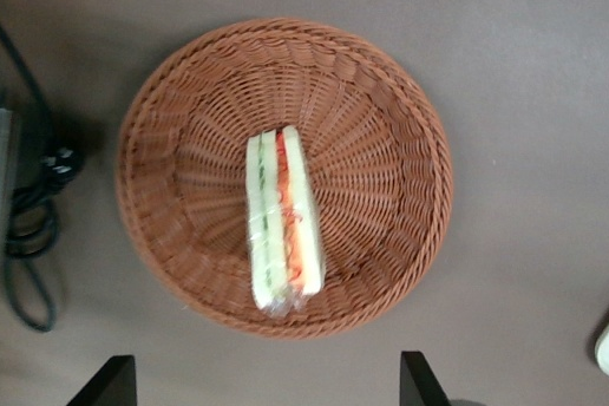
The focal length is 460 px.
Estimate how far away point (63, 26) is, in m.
0.404
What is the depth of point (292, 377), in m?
0.520
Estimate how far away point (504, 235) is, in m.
0.460
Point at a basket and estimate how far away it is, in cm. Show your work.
Location: (164, 167)
Edges: (160, 64), (409, 290)
Apparent size = sqrt((409 - 160)**2 + (290 - 64)**2) = 336 px
Physical size ~ 28.9 cm
Distance from the camera = focal length * physical size / apparent size = 460 * 28.9 / 336 = 39.6 cm
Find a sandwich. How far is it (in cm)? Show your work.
Location: (283, 221)
Edges: (277, 130), (290, 308)
Apparent size = sqrt((290 - 277)**2 + (308 - 130)**2) = 178 px
Physical size ~ 15.2 cm
Distance from the camera = focal length * physical size / apparent size = 460 * 15.2 / 178 = 39.3 cm
